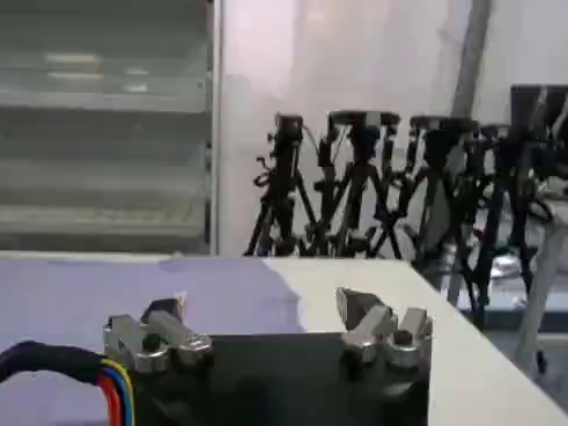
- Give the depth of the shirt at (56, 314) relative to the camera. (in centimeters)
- 53.5 centimeters
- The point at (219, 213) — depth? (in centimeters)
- 157.3 centimeters
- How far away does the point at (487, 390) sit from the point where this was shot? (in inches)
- 18.3 inches
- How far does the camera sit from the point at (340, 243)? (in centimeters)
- 132.8 centimeters
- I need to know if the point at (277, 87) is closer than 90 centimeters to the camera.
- no
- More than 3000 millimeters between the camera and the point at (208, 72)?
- no
